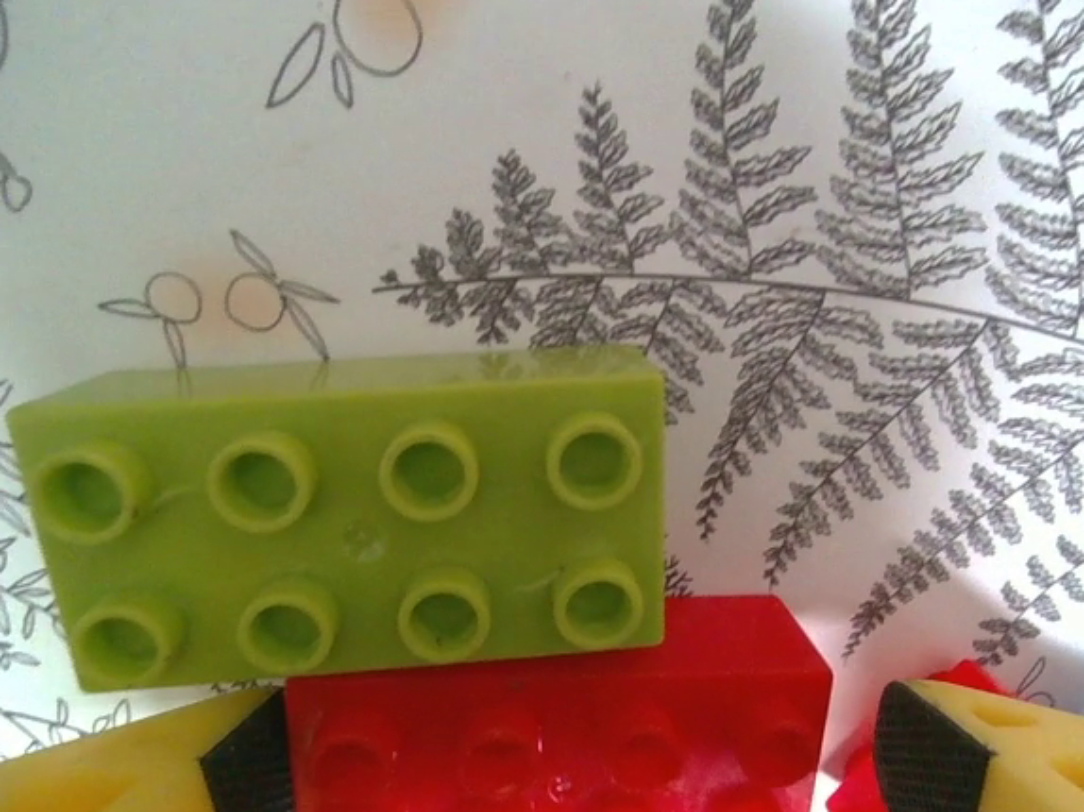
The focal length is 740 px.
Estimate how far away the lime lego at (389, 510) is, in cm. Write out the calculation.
Real span ≈ 6.4 cm
Edge pixels: (39, 538), (661, 490)
Span in pixels = √((661 - 39)² + (538 - 490)²) = 624 px
Depth = focal length × real span / span in pixels = 740 × 6.4 / 624 = 7.6 cm
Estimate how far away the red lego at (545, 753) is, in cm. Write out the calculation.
Real span ≈ 6.3 cm
Edge pixels: (294, 764), (820, 741)
Span in pixels = √((820 - 294)² + (764 - 741)²) = 527 px
Depth = focal length × real span / span in pixels = 740 × 6.3 / 527 = 8.8 cm
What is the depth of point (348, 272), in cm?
8.6
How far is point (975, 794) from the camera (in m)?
0.07
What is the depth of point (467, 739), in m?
0.08
